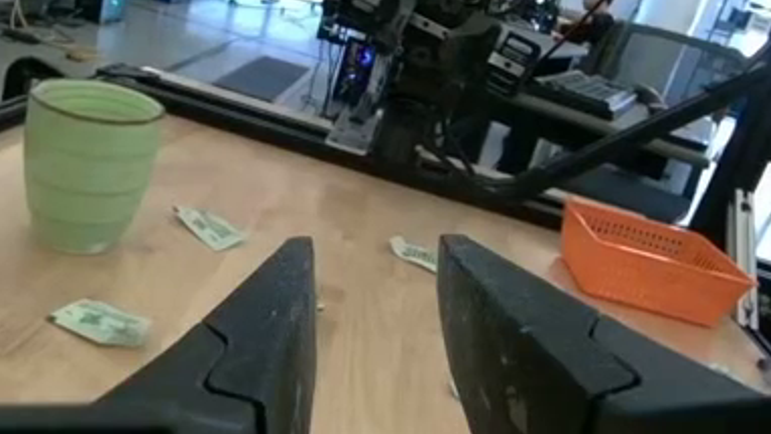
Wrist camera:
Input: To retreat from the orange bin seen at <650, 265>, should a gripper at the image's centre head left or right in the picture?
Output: left
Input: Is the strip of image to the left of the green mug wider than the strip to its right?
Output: no
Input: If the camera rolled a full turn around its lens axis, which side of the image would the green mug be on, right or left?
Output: left
